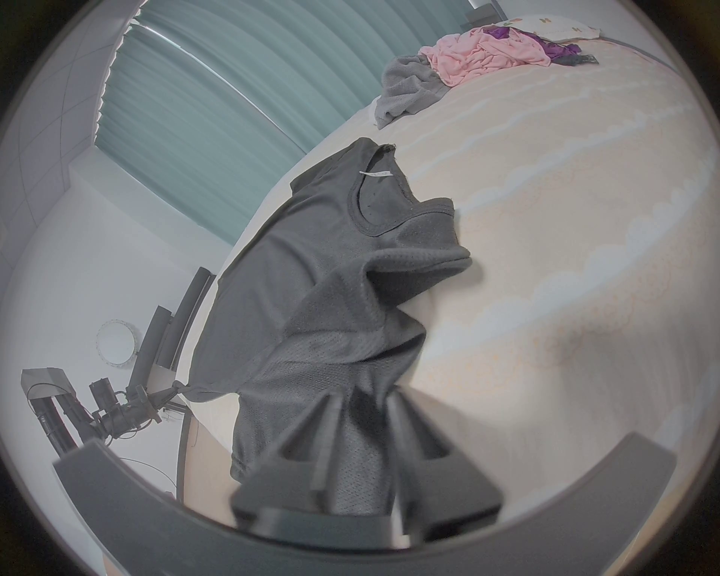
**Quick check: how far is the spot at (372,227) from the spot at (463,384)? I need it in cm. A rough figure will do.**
about 13 centimetres

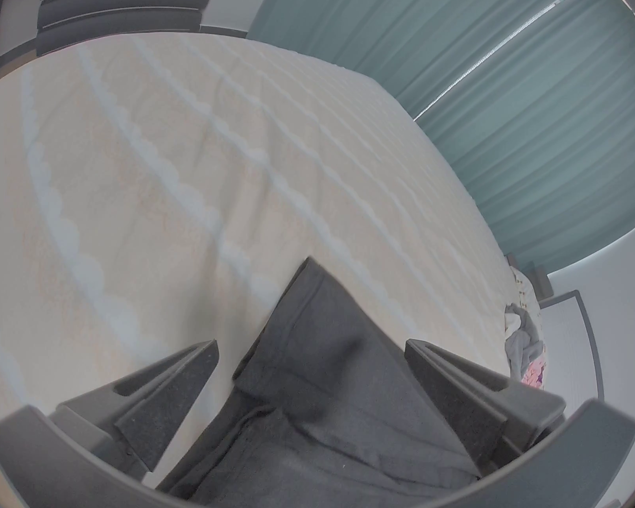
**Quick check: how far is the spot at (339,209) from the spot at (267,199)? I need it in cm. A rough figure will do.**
about 8 centimetres

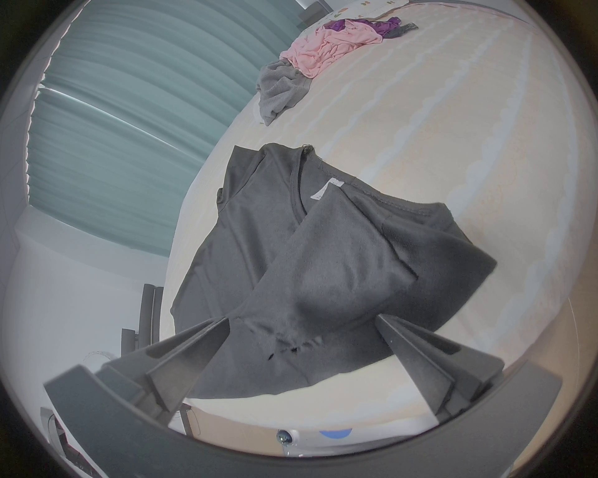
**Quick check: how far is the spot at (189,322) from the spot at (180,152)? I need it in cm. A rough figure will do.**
about 160 centimetres

